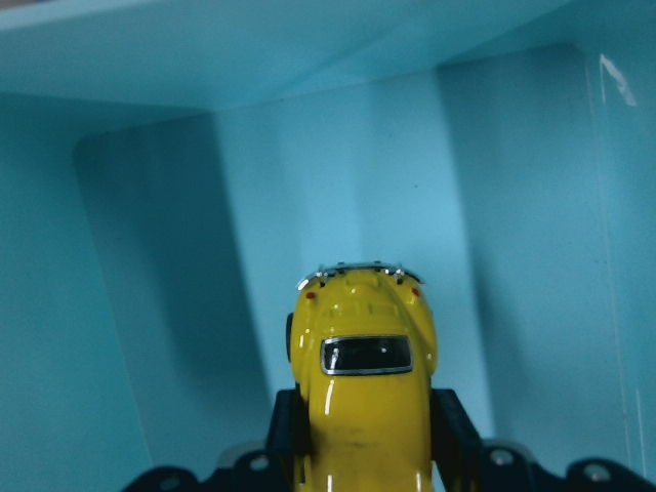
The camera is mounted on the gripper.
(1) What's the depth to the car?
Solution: 5.1 inches
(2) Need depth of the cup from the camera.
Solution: I can't see the cup here.
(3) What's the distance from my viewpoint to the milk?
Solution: This photo doesn't show any milk.
